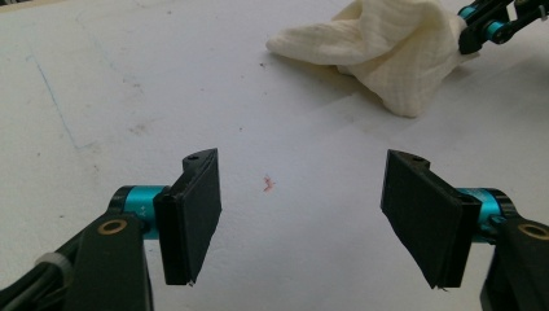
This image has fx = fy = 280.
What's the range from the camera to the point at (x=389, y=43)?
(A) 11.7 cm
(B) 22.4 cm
B
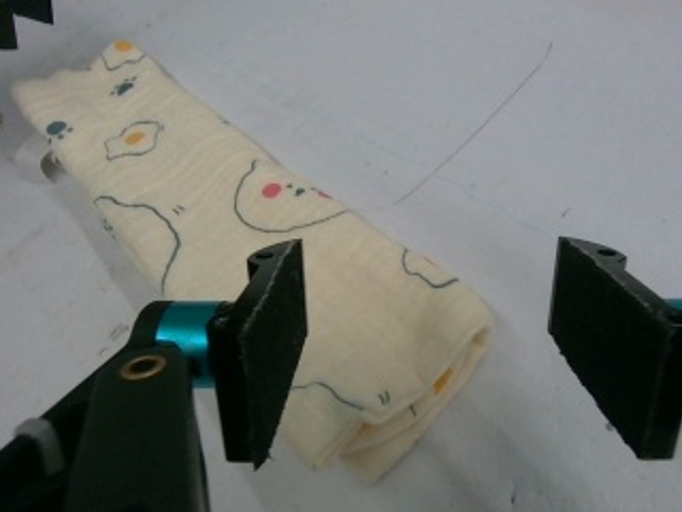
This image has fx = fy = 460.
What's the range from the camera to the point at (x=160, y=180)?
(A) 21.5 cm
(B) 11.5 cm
A
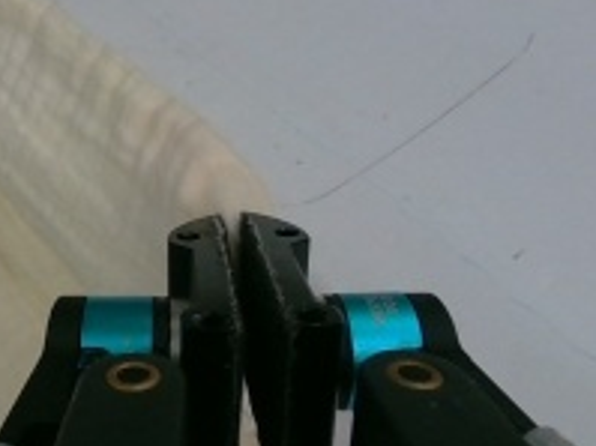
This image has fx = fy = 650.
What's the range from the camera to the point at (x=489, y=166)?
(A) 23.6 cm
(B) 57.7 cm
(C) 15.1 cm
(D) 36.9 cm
A
